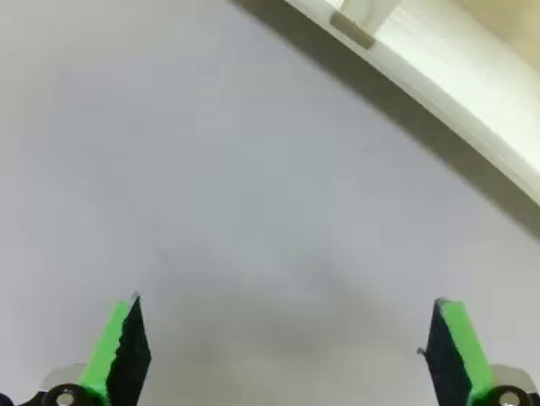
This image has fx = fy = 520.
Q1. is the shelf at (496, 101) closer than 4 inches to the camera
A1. No.

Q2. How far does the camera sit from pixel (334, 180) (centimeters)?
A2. 26.1 centimeters.

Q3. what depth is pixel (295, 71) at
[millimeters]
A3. 264 millimeters.

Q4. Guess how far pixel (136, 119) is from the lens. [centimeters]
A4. 25.2 centimeters.

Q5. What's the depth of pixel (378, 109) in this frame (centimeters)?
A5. 26.8 centimeters.

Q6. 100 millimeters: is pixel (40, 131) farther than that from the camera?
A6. Yes.

